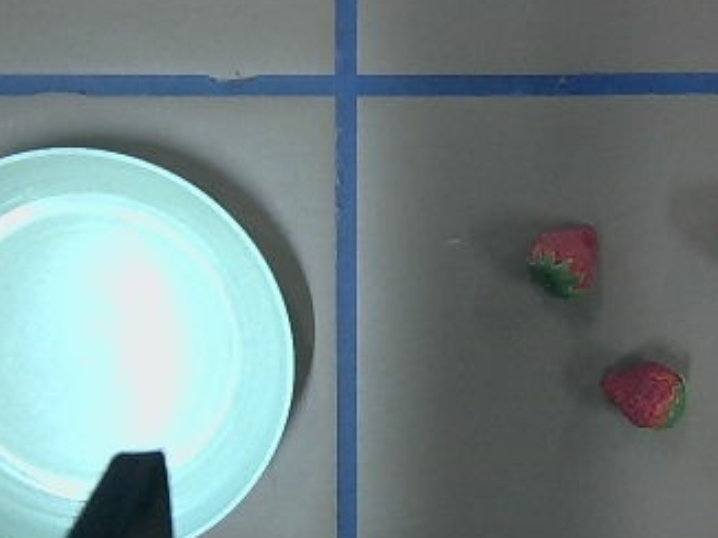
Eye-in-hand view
Q1. left or right to line up w/ the plate @ x=69, y=309?
A1. Left.

Q2. How far forward of the tool tip is the plate @ x=69, y=309, along the tool axis in meters?
A2. Roughly 0.316m.

